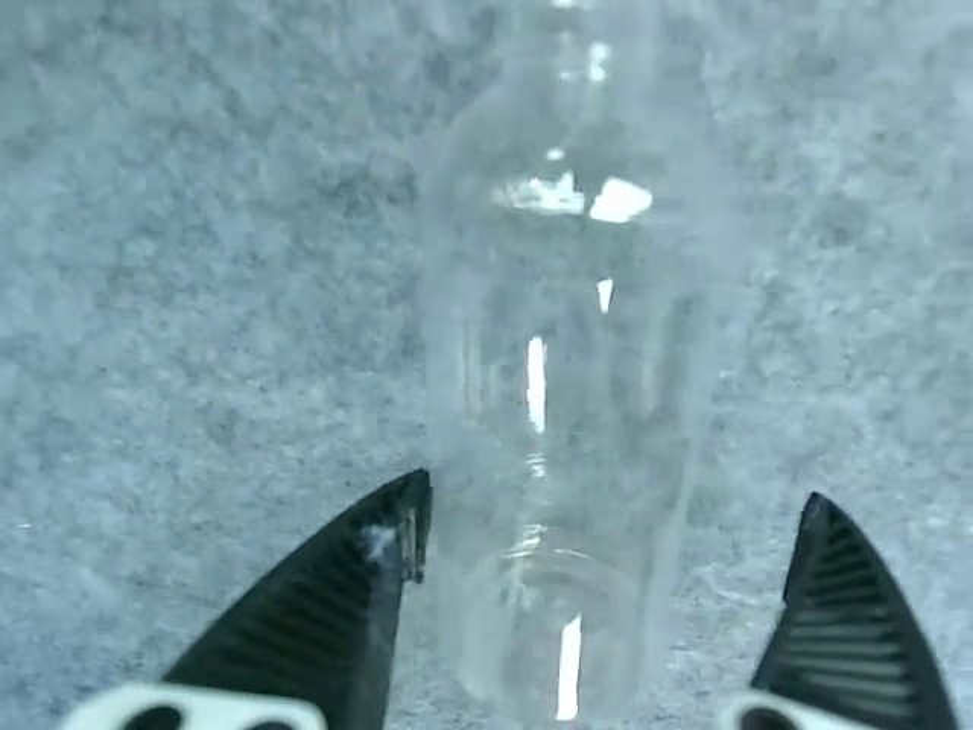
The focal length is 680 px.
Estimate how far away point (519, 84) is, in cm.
10.4
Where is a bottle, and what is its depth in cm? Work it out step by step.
Pixel: (586, 265)
Edges: (427, 361), (715, 361)
Apparent size = 715 - 427 = 288 px
Actual size: about 5.2 cm
Distance from the camera = focal length * actual size / apparent size = 680 * 5.2 / 288 = 12.3 cm
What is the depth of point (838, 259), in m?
0.112
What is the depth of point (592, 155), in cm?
10.7
